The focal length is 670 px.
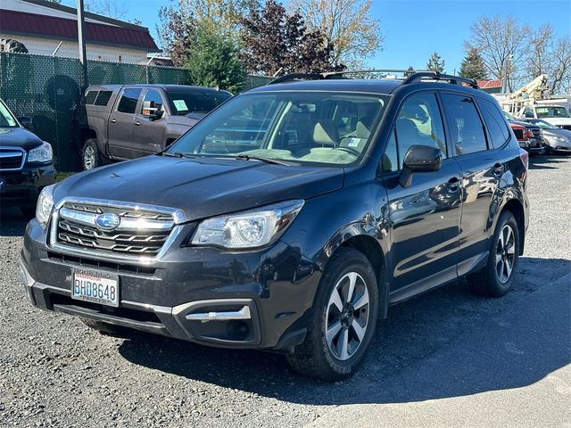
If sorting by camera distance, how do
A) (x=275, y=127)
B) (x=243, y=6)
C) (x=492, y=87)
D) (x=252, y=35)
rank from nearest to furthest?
(x=275, y=127)
(x=252, y=35)
(x=243, y=6)
(x=492, y=87)

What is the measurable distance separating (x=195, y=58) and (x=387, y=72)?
12.5m

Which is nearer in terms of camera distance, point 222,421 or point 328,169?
point 222,421

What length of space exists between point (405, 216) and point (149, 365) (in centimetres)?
195

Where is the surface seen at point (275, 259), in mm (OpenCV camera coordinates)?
(-54, 239, 3535)

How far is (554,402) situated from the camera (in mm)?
3992

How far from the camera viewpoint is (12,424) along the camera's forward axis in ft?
11.2

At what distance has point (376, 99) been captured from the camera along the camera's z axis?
4.88 meters

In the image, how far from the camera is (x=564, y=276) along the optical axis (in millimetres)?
7043

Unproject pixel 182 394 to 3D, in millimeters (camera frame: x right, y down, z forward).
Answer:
(-590, 1034, 3820)

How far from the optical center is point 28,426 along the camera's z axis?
339cm

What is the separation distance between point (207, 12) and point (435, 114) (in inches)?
1458

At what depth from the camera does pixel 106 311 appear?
3787mm

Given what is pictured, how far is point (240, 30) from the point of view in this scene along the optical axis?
114 feet

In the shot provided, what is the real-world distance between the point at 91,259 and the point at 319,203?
1.33 meters

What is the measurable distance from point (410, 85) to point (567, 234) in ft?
17.4

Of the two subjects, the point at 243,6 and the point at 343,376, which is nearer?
the point at 343,376

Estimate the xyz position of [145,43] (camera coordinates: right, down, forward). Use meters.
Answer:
(-6.02, -7.37, 28.80)

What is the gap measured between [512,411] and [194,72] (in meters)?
15.4

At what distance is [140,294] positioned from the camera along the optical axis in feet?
11.8

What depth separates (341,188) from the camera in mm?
4062

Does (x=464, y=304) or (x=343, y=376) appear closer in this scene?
(x=343, y=376)

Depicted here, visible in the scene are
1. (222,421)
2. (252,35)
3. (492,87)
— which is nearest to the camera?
(222,421)
